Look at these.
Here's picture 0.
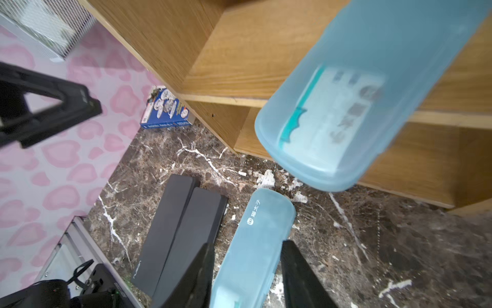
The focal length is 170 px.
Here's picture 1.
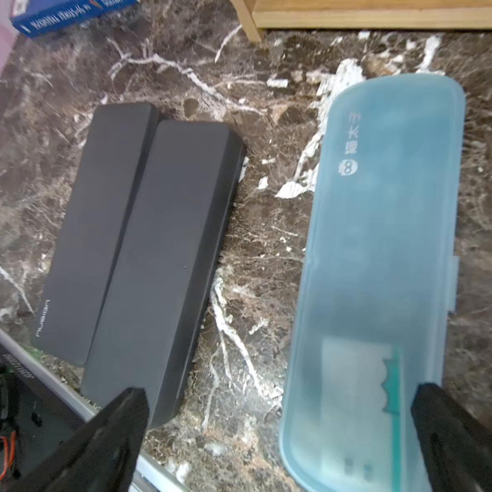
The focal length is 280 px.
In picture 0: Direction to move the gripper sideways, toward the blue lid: right.
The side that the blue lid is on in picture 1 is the right.
